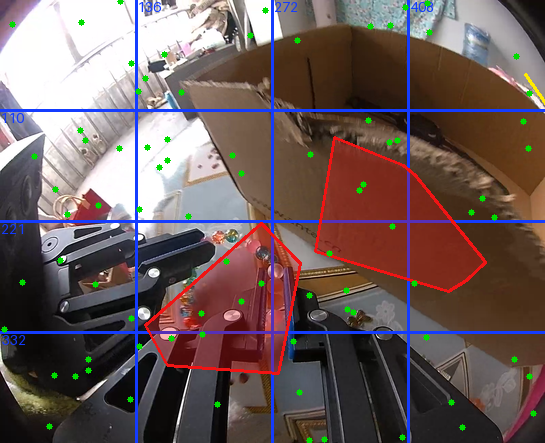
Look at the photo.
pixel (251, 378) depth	11 centimetres
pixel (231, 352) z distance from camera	6 centimetres
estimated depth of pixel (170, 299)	15 centimetres
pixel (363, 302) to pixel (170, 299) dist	15 centimetres
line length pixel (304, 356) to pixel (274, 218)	11 centimetres
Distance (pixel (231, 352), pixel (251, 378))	7 centimetres
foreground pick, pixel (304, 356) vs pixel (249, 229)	pixel (304, 356)
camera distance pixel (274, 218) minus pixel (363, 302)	4 centimetres
